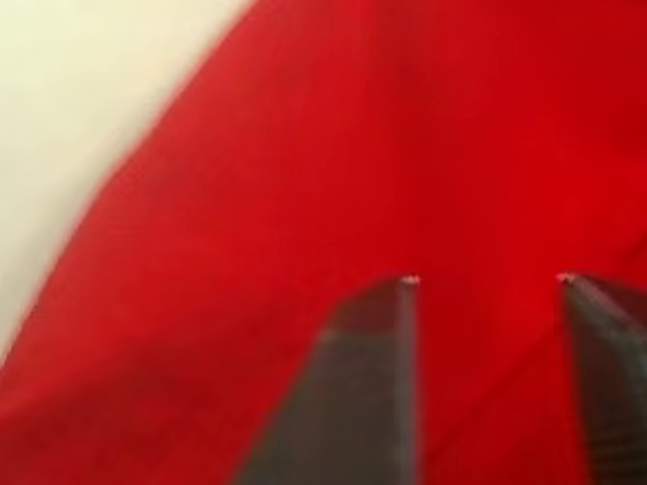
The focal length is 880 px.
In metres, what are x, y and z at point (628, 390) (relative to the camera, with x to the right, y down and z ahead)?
(0.025, 0.012, 0.070)

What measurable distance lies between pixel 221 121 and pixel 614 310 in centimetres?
8.0

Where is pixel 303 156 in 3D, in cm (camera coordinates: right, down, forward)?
(-0.3, -1.4, 14.2)

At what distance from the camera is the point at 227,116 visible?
0.144 metres

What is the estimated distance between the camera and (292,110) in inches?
5.74

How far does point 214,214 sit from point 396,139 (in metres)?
0.034

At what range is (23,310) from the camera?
0.125 m

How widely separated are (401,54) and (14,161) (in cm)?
6.6

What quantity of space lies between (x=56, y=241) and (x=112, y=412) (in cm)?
3.0

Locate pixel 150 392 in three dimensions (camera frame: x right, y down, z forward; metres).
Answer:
(-0.022, 0.019, 0.115)

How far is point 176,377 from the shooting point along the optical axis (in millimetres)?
116

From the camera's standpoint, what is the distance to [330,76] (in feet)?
0.492

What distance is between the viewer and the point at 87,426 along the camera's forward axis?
111mm

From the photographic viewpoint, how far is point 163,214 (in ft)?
0.436

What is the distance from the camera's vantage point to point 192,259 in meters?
0.128

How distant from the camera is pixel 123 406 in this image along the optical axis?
0.113 metres
